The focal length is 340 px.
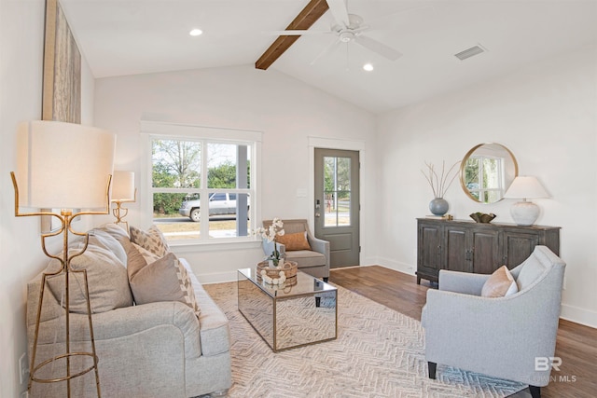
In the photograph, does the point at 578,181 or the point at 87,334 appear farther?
the point at 578,181

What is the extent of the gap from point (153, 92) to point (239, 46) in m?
1.30

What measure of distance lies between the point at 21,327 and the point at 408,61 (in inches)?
172

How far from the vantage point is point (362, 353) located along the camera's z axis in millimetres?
2684

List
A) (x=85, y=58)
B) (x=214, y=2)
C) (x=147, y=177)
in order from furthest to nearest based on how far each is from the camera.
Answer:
1. (x=147, y=177)
2. (x=85, y=58)
3. (x=214, y=2)

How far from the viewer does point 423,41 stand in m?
3.74

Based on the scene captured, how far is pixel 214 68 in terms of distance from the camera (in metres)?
4.81

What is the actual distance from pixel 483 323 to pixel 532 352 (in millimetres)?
284

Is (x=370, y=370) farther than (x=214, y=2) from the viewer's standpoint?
No

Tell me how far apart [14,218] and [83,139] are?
68 centimetres

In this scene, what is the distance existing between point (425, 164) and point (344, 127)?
4.79 ft

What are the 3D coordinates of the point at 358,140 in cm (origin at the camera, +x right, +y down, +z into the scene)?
(103, -101, 588)

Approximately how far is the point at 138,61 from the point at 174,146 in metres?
1.15

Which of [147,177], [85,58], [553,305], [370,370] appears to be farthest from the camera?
[147,177]

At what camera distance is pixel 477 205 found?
14.5 feet

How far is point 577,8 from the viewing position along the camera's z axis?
9.55ft

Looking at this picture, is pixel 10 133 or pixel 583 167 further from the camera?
pixel 583 167

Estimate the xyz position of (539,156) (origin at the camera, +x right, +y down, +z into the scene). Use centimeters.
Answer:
(262, -47, 373)

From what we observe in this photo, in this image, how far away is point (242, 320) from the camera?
11.1ft

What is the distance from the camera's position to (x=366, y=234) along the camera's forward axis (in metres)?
5.96

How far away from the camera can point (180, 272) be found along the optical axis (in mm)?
2053

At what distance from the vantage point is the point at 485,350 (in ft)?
6.93

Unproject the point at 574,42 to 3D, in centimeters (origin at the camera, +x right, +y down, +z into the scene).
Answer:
(266, -151, 332)
